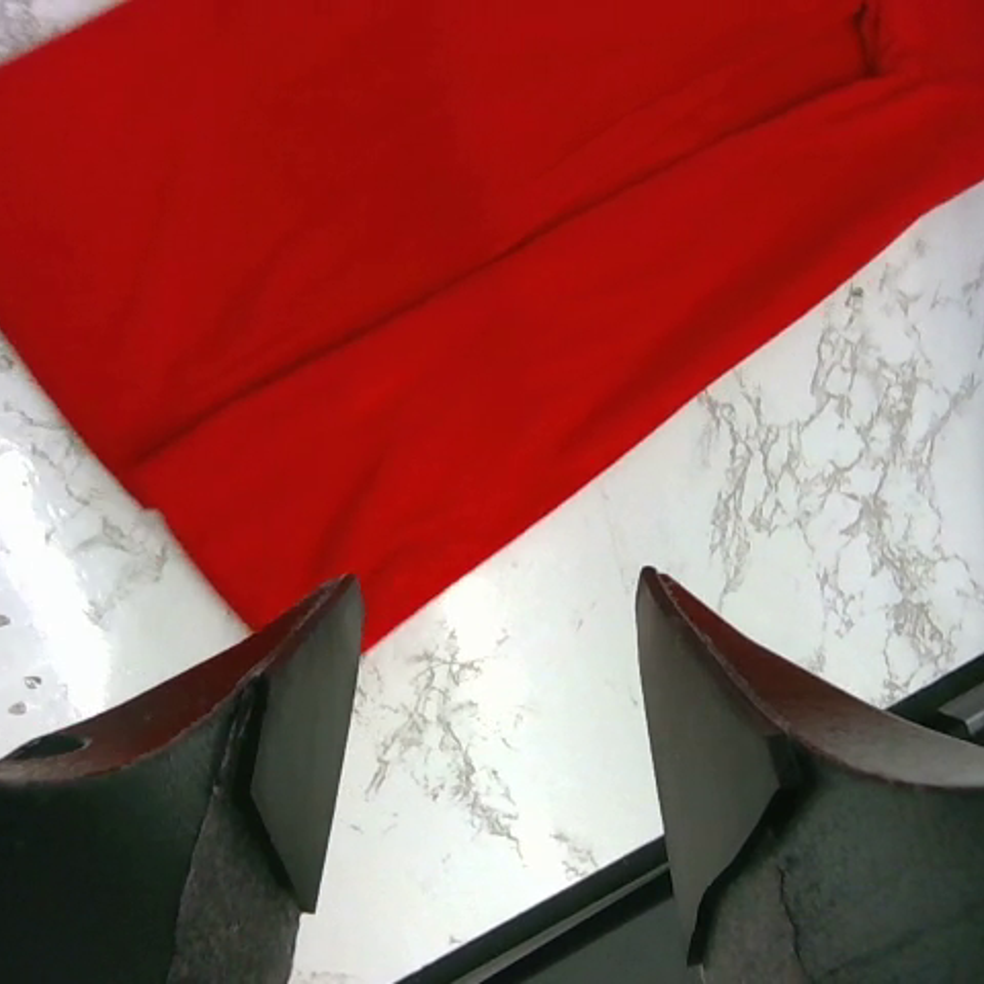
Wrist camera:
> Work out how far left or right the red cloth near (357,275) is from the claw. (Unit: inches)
Left 2.1 in.
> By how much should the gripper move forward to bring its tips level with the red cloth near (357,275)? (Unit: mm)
174 mm.
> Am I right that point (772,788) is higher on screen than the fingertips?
No.
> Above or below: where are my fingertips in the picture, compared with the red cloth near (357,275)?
Below.
